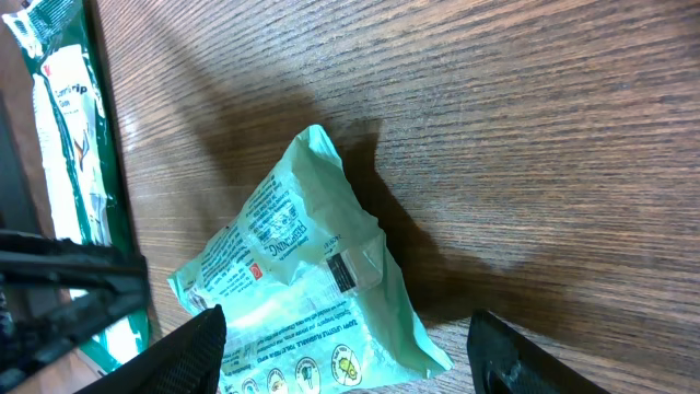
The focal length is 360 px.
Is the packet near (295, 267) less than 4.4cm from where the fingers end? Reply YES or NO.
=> YES.
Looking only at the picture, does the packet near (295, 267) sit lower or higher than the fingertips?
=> Higher.
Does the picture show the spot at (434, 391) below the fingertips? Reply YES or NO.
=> YES.
